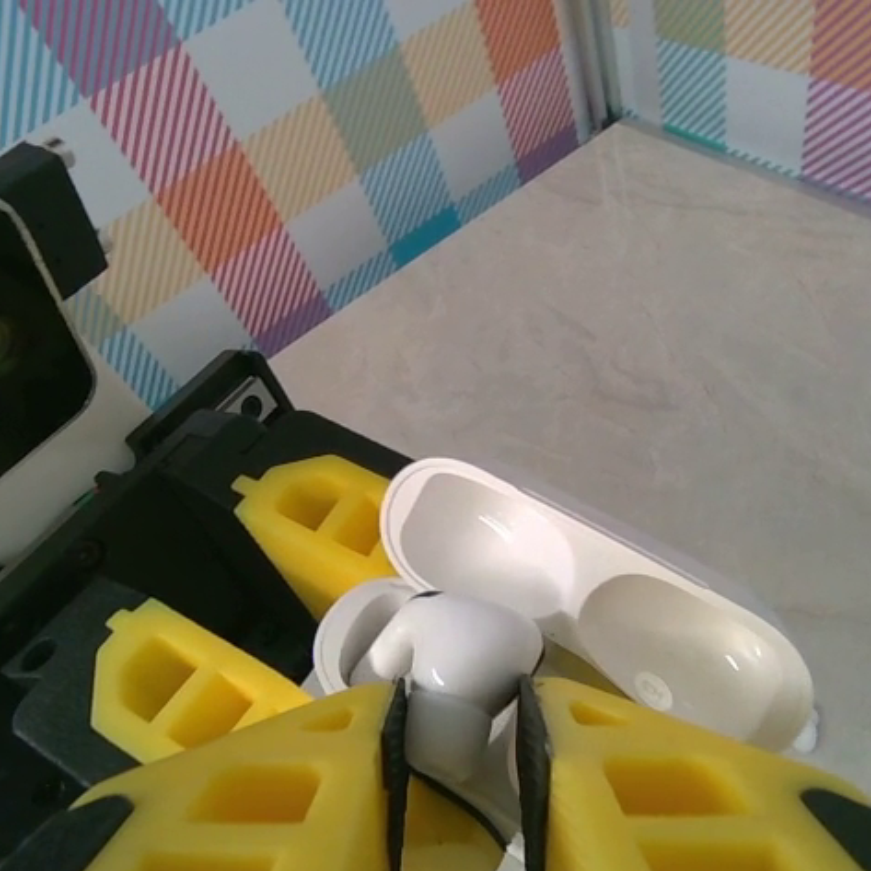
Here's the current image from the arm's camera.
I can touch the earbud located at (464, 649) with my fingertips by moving 0.0cm right, 1.1cm up and 0.0cm forward.
